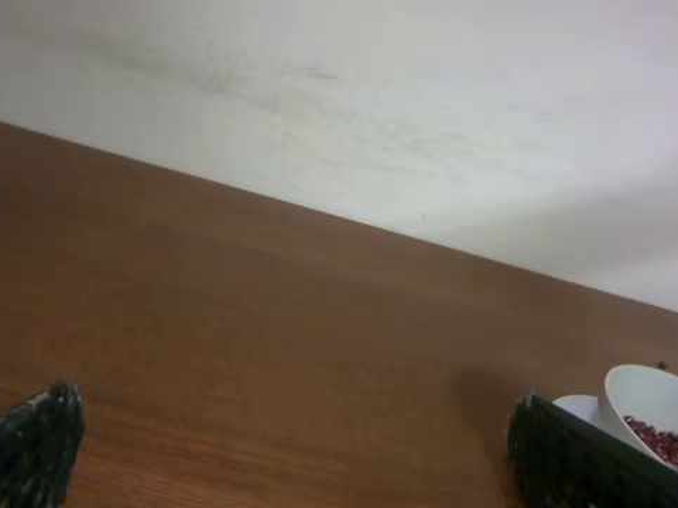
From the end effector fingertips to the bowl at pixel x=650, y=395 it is 13.5 inches.
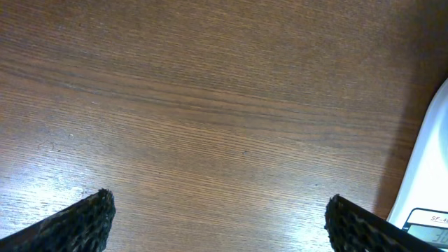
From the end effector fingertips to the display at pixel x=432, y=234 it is 9.9 inches.
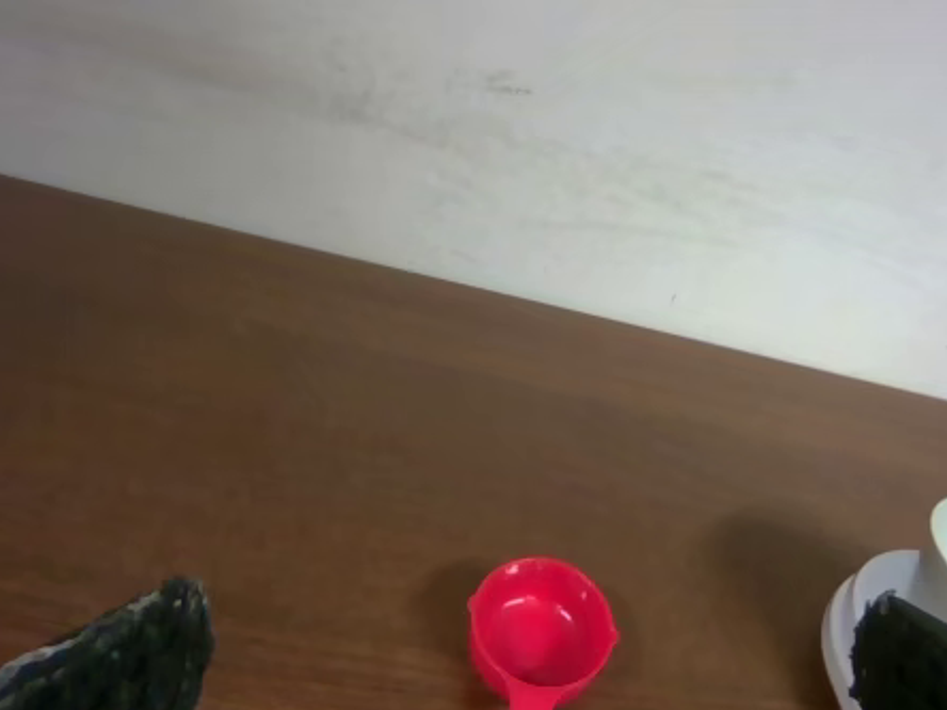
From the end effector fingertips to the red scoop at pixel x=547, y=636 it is 8.5 inches.
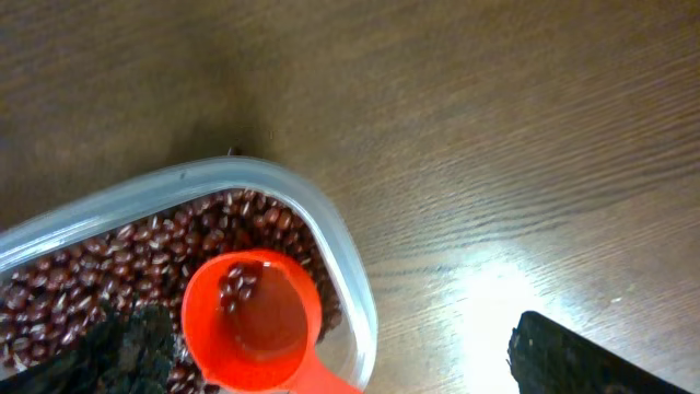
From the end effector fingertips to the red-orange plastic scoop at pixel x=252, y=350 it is 3.4 inches.
